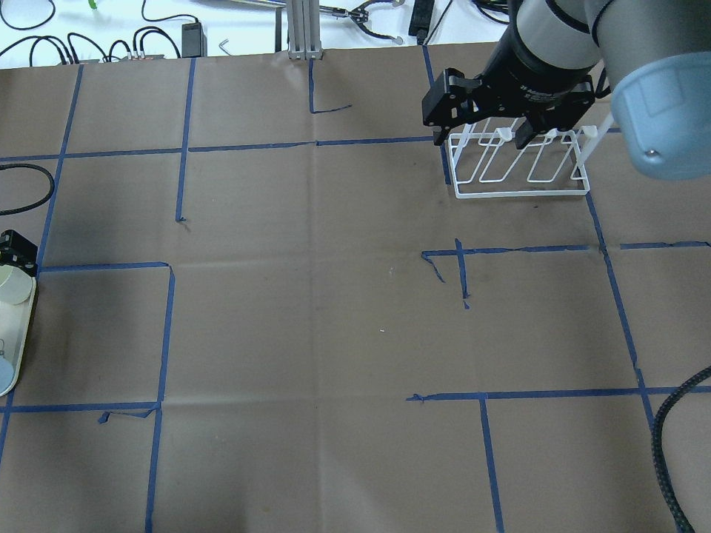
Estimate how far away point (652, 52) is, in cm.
26.7
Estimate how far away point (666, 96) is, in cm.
26.0
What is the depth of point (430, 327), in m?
0.82
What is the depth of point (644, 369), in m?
0.78
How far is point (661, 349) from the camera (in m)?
0.79
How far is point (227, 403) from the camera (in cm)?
79.5
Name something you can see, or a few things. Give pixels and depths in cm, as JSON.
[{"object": "black power adapter", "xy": [195, 42], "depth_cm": 119.8}, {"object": "aluminium frame post", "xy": [304, 24], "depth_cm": 99.3}]
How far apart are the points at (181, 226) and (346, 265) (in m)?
0.30
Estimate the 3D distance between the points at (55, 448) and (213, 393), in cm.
24.5
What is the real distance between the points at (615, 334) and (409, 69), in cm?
61.8
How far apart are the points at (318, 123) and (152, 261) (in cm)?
40.7
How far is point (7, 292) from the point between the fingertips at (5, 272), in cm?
4.6
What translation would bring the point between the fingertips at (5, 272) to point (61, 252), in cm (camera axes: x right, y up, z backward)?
3.3, 3.4, -11.4
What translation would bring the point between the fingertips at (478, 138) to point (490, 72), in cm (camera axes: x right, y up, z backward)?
-3.1, 2.6, 12.3
